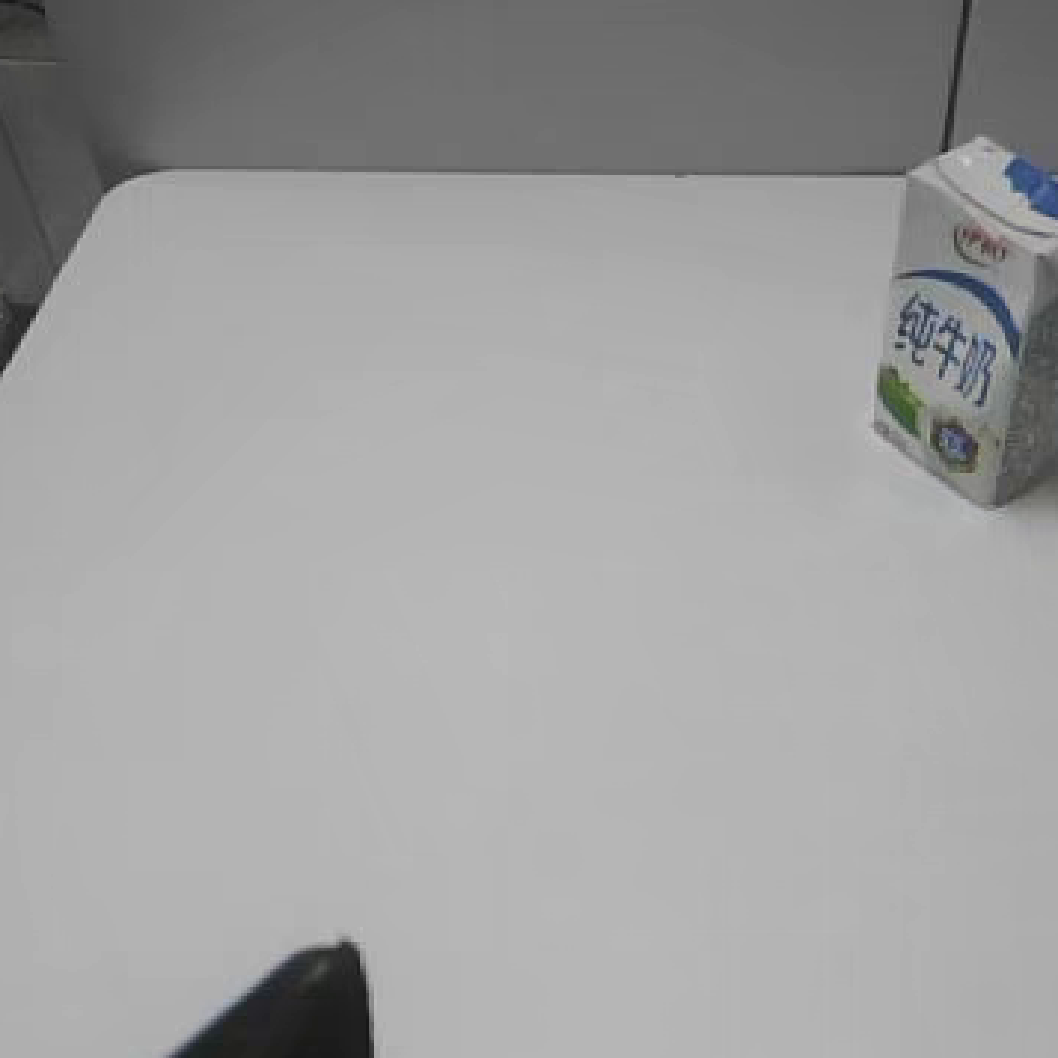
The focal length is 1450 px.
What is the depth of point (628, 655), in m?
0.474
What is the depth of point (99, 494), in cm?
52.8
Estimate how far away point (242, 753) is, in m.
0.447
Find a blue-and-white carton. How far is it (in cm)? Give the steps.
Position in the image: (1000, 280)
Edge pixels: (955, 489), (1021, 157)
Size in pixels = sqrt((1021 - 955)^2 + (489 - 157)^2) = 338 px
Physical size: about 11.3 cm
Depth = focal length * physical size / size in pixels = 1450 * 11.3 / 338 = 48.5 cm
